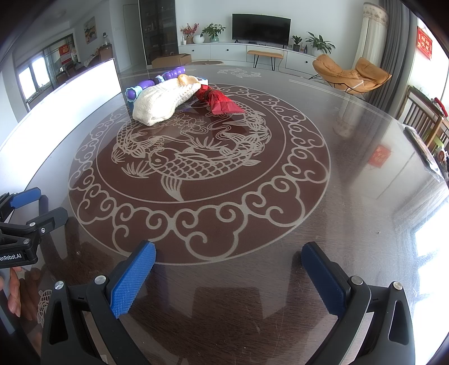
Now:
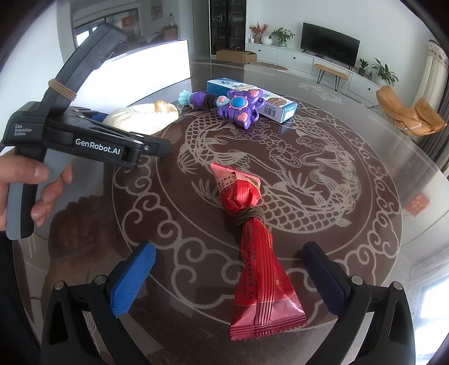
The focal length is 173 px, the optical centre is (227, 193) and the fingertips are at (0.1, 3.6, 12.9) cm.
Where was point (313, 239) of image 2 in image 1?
[221, 181]
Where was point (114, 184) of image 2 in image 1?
[69, 189]
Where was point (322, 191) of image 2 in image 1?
[227, 144]
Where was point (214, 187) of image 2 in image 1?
[137, 165]
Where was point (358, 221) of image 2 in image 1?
[269, 158]
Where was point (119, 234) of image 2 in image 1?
[76, 221]
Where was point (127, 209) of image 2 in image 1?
[79, 202]
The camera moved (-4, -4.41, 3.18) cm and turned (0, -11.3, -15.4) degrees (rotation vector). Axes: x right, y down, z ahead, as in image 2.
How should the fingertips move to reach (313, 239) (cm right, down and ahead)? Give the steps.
Same point in image 1: (221, 181)
Lens distortion: too large to triangulate
Depth ≈ 11.9 cm
Right of the camera ≈ 6.7 cm
Down from the camera ≈ 3.6 cm
From the fingertips = (right, down, depth) - fingertips = (6.7, 3.6, 11.9) - (0.1, 3.6, 12.9) = (6.6, 0.0, -1.0) cm
Between the fingers? no
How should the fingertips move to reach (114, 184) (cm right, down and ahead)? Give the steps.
Same point in image 1: (69, 189)
Lens distortion: too large to triangulate
Depth ≈ 15.1 cm
Right of the camera ≈ -11.6 cm
Down from the camera ≈ -0.8 cm
From the fingertips = (right, down, depth) - fingertips = (-11.6, -0.8, 15.1) - (0.1, 3.6, 12.9) = (-11.7, -4.4, 2.2) cm
Between the fingers? no
